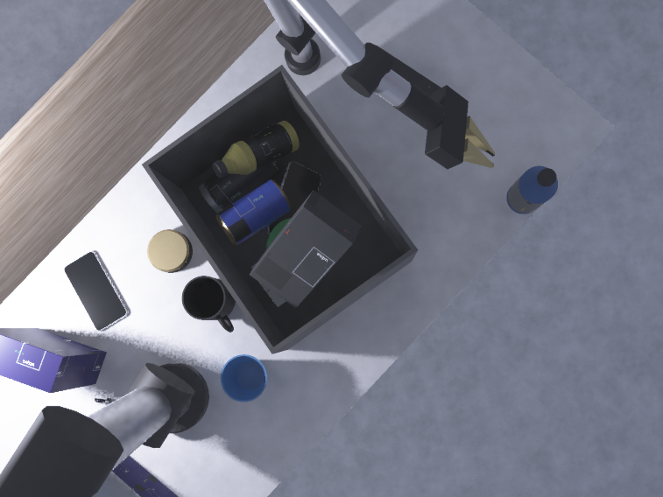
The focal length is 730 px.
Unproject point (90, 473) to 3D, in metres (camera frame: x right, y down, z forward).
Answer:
(-0.258, 0.242, 0.778)

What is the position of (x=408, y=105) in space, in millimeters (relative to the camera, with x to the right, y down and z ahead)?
(117, -218, 1109)

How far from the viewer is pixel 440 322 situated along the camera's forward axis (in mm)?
2250

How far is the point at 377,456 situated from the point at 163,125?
1166mm

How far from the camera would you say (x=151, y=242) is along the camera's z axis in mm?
1437

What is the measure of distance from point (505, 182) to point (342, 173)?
1.065 feet

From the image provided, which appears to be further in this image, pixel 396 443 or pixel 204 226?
pixel 396 443

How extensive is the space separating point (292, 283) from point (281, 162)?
0.342 meters

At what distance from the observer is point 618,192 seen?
2.259 meters

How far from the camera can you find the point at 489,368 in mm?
2227

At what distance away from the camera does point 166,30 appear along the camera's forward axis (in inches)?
59.40

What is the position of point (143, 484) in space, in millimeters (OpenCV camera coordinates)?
(-351, 440, 1353)

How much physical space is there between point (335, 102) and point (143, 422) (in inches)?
29.43

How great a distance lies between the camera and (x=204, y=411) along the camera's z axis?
1.411 m

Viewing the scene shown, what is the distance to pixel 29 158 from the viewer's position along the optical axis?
1458 mm

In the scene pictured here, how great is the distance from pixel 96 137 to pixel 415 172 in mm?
712

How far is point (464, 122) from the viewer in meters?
1.178

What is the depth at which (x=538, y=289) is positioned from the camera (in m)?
2.243

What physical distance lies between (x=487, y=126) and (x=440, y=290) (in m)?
0.341
